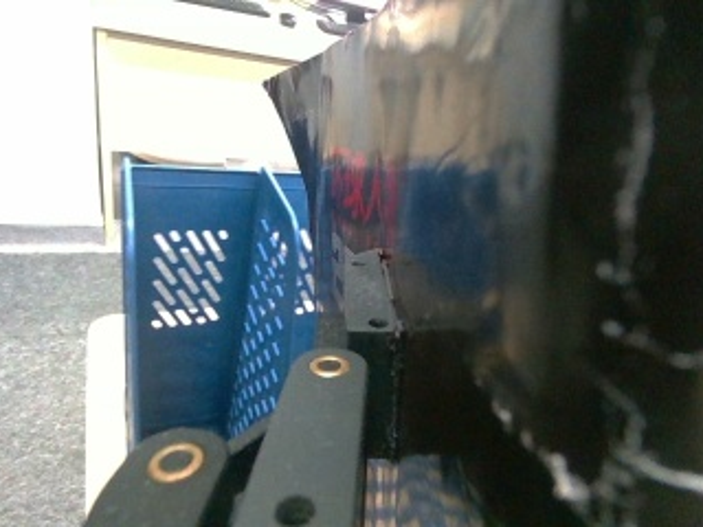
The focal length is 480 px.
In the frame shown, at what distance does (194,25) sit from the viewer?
4.374 ft

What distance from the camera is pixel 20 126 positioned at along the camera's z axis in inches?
50.63

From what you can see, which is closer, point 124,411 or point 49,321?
point 124,411

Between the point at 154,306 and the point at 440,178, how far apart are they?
1.028 ft

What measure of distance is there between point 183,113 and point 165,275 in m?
1.266

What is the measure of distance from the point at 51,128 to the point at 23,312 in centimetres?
52.2

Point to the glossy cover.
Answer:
(451,220)

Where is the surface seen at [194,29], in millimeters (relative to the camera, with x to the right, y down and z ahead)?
(-442, -658, 1320)

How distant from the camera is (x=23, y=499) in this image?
35.11 inches

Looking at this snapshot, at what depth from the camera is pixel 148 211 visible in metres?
0.297

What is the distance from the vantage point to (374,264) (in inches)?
4.18

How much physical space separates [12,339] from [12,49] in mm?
735

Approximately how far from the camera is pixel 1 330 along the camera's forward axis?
1.190m

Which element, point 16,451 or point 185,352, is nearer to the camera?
point 185,352

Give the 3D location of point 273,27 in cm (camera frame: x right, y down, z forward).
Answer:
(-25.4, -76.7, 153.1)

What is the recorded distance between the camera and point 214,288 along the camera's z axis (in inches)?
13.91

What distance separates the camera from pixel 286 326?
279mm

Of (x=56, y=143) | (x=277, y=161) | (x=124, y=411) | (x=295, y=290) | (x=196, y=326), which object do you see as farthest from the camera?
(x=277, y=161)
